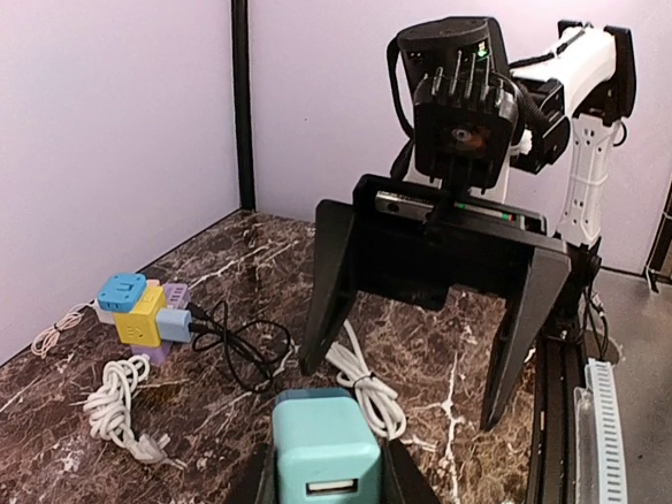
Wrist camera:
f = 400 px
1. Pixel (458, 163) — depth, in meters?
0.147 m
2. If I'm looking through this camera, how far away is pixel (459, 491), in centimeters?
33.8 cm
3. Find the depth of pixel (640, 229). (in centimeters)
67.6 cm
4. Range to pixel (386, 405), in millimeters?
416 mm
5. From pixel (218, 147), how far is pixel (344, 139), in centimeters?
30.6 cm
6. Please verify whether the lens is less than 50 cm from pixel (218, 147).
no
